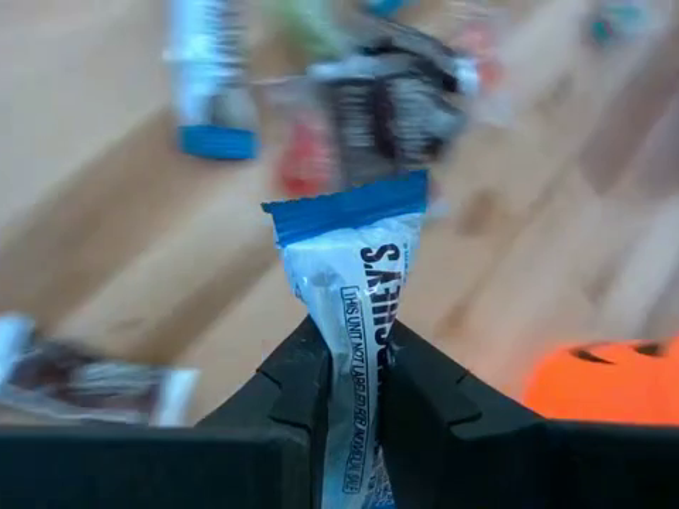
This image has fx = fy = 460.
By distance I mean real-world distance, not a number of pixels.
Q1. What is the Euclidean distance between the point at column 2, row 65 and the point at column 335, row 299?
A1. The distance is about 18.5 cm.

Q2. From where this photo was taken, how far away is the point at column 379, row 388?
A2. About 9.1 cm from the camera.

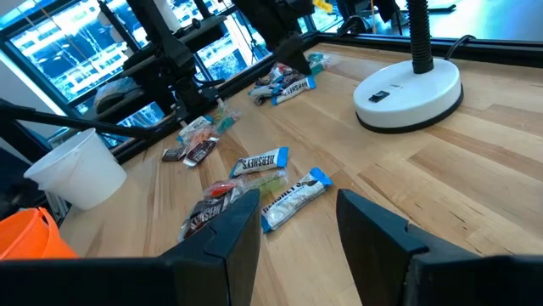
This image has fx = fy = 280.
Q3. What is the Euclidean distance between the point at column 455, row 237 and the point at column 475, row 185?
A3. The distance is about 5.5 cm.

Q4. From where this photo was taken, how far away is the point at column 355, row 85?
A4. About 46.4 cm from the camera.

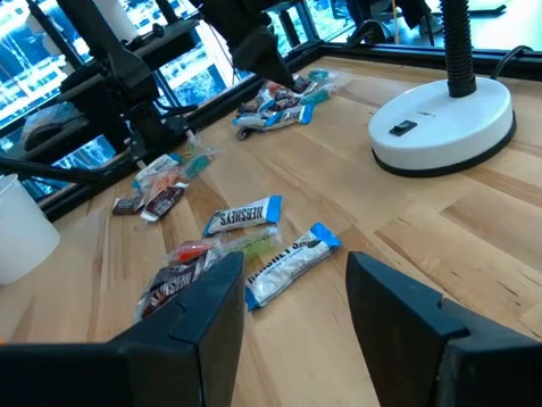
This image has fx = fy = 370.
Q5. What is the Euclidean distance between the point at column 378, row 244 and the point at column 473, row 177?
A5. The distance is about 9.7 cm.

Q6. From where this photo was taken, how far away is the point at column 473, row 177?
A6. About 30.2 cm from the camera.

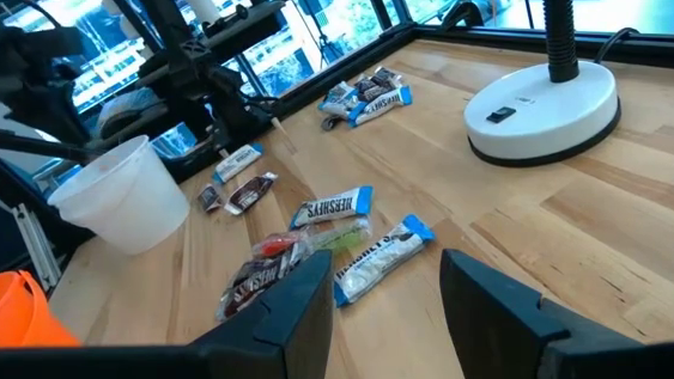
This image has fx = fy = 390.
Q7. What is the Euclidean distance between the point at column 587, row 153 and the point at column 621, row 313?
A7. The distance is about 14.6 cm.

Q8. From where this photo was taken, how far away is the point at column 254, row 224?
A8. About 46.0 cm from the camera.

